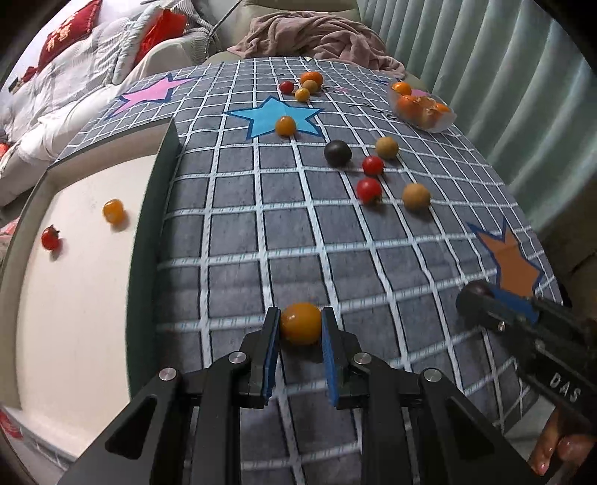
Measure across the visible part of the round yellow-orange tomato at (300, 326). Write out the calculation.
Actual size ~ 2.3 cm
Opposite edges: (300, 302), (300, 346)
Size in pixels = 346 - 302 = 44 px
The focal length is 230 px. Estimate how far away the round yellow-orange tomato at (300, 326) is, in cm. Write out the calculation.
Distance from the camera = focal length * actual size / size in pixels = 230 * 2.3 / 44 = 12.0 cm
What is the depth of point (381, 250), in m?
0.163
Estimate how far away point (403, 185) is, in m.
0.207
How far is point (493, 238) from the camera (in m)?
0.192
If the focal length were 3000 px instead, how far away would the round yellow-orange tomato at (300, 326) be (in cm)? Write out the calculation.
Distance from the camera = focal length * actual size / size in pixels = 3000 * 2.3 / 44 = 156.8 cm
